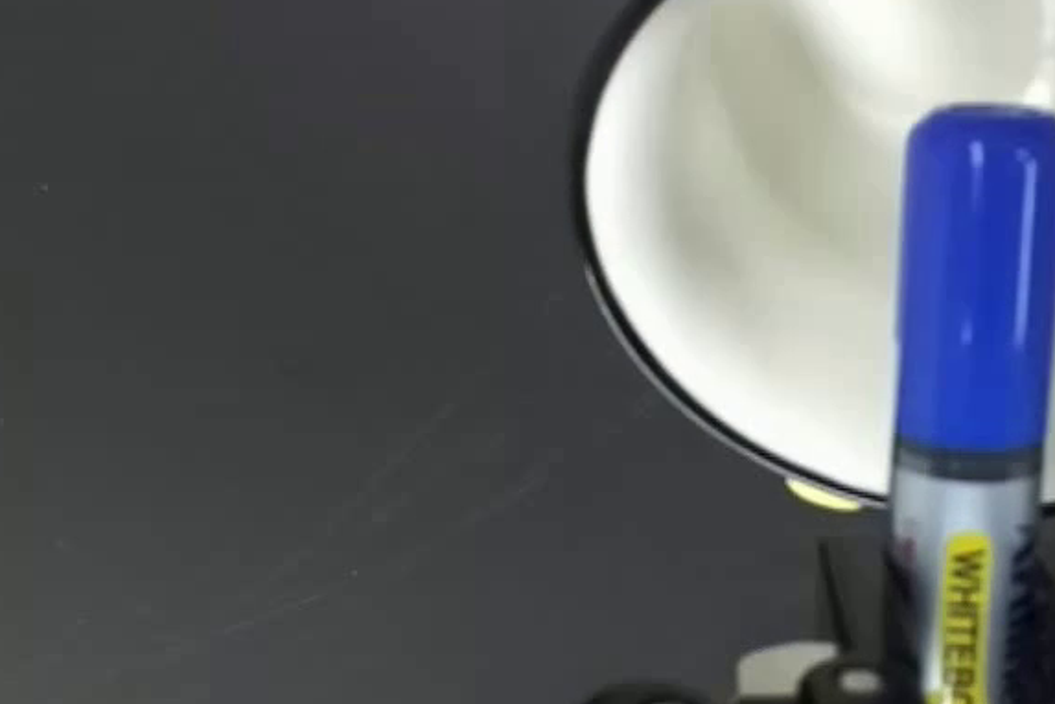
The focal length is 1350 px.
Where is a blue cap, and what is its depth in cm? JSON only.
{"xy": [984, 152], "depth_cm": 13.7}
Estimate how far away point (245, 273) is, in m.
0.321
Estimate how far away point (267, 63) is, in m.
0.273
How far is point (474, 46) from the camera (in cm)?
25.8
